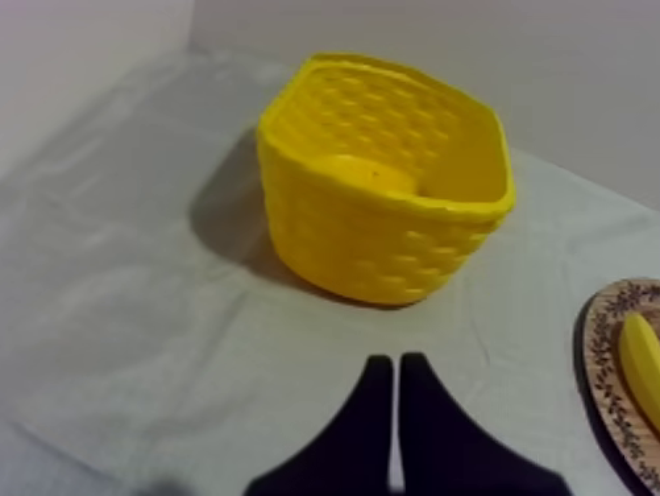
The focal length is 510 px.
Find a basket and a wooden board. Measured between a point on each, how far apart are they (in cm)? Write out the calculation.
Basket: pixel (395, 152), depth ~ 53.3 cm
Wooden board: pixel (656, 458), depth ~ 33.5 cm
Gap across the image ~ 33.4 cm
Depth gap = 53.3 - 33.5 = 19.8 cm
Straight-line distance = sqrt(gap across the image**2 + depth gap**2) = sqrt(33.4**2 + 19.8**2) = 38.8 cm
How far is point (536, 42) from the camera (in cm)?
60.9
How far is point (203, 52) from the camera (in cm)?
71.8
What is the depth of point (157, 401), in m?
0.29
